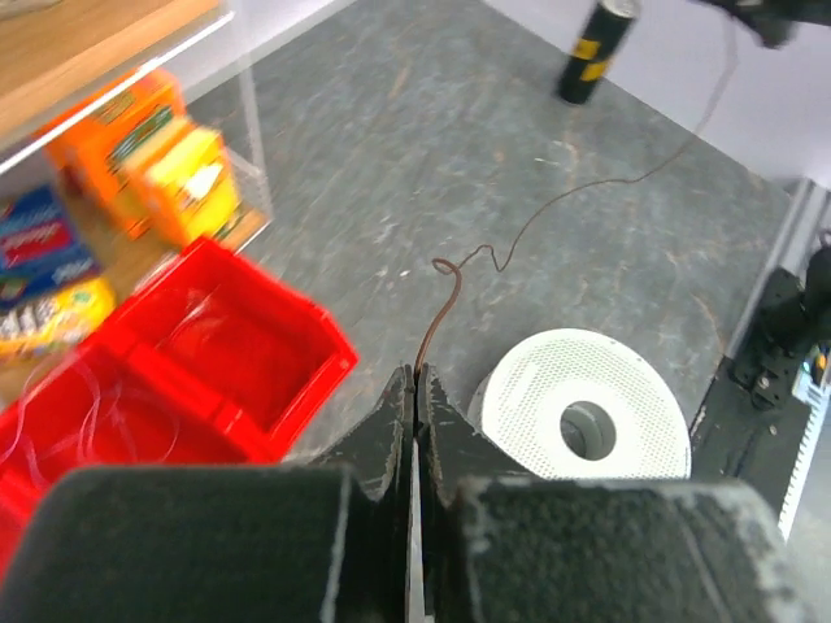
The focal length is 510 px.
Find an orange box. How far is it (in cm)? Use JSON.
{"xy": [94, 148], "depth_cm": 41.1}
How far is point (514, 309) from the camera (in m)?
0.579
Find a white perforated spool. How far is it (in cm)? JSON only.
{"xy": [558, 369], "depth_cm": 47.9}
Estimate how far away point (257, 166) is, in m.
0.498
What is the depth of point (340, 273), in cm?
56.0
